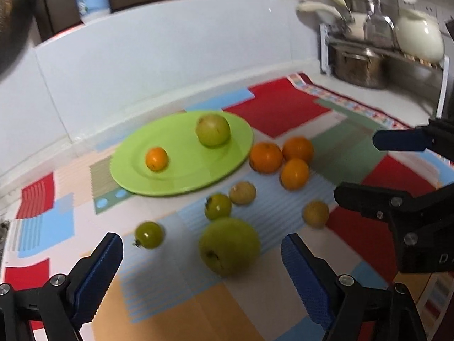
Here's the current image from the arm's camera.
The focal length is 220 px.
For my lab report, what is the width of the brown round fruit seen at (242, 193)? About 2.9 cm
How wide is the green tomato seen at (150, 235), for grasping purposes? About 2.8 cm
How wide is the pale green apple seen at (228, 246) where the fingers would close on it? About 4.4 cm
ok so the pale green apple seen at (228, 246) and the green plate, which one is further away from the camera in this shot The green plate
